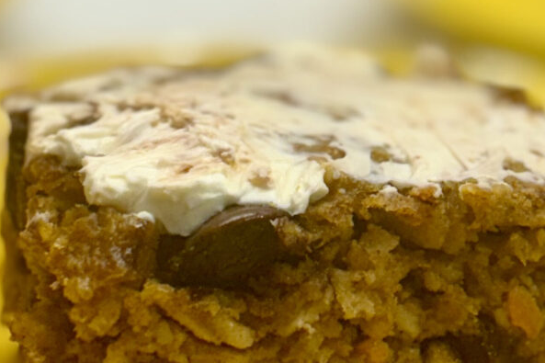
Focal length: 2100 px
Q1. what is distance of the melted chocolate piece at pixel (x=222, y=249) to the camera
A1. 197 millimeters

